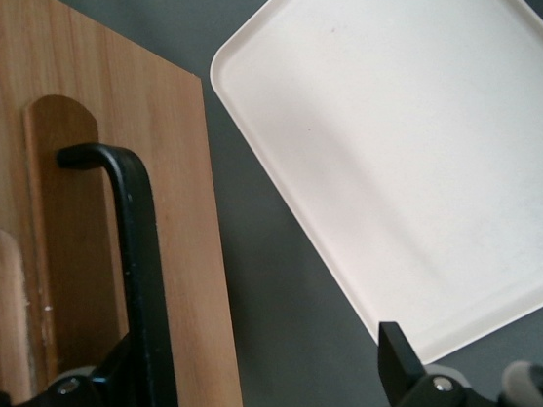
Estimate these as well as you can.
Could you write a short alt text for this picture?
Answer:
A wooden object with a black handle and a pale tray with rounded corners are seen from above.
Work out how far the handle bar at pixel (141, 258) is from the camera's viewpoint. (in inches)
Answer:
4.9 inches
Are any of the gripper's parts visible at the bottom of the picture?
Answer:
Yes, black parts are visible.
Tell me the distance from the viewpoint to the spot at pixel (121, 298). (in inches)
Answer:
6.3 inches
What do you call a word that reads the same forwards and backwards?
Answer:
A palindrome
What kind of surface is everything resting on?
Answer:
A plain dark grey surface
